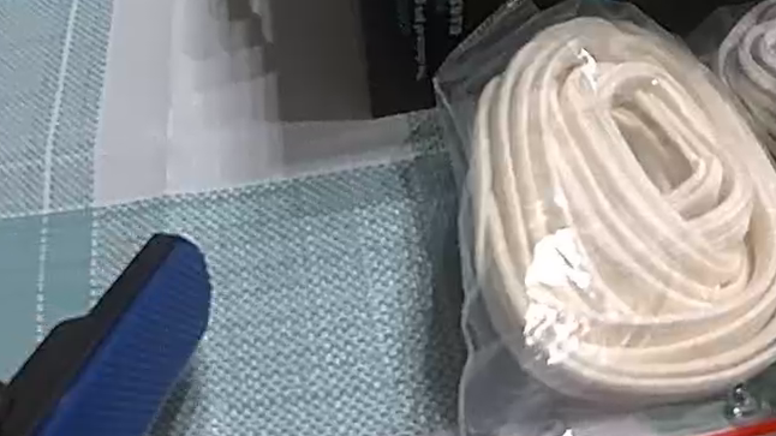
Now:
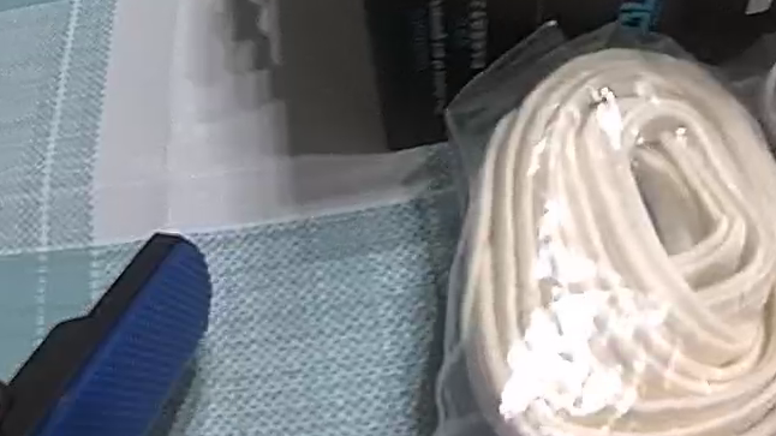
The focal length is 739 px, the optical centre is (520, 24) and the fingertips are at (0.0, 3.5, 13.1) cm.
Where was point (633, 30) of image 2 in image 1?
[599, 0]
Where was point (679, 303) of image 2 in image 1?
[673, 231]
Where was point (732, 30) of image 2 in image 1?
[688, 5]
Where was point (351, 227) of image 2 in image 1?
[338, 186]
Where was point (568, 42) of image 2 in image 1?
[542, 12]
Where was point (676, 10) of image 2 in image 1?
out of view
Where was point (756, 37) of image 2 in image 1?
[711, 10]
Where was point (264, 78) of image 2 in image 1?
[257, 54]
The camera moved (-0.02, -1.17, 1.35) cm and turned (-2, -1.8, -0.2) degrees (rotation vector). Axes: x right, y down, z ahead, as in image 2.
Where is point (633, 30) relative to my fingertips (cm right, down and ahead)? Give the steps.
In image 1: (599, 0)
Lens distortion: small
Without the rotation = (599, 0) rotated by (2, 1.8, 0.2) degrees = (623, -26)
Shift in y = -26 − 30 = -56 px
Pixels from centre = -26 − 24 = -50 px
Depth = (focal length × move down − pixels from centre × move ahead) ÷ shift = (739 × (-1.17) − (-50) × 1.35) ÷ (-56) = (-864.63 − (-67.5)) ÷ (-56) = -797.13 ÷ (-56) = 14.2 cm
Right of the camera = (x − centre x) × depth ÷ focal length = (633 − 520) × 14.2 ÷ 739 = 2.2 cm
Down from the camera = (y − centre y) × depth ÷ focal length = (30 − 24) × 14.2 ÷ 739 = 0.1 cm
Offset = (right, down, depth) − fingertips = (2.2, 0.1, 14.2) − (0.0, 3.5, 13.1) = (2.2, -3.4, 1.1) cm
Between the fingers? no
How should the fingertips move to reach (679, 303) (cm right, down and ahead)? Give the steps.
In image 1: (673, 231)
Lens distortion: too large to triangulate
Depth by eye ≈ 9.7 cm
Right of the camera ≈ 2.2 cm
Down from the camera ≈ 3.9 cm
Offset = (right, down, depth) − fingertips = (2.2, 3.9, 9.7) − (0.0, 3.5, 13.1) = (2.2, 0.4, -3.4) cm
Between the fingers? maybe
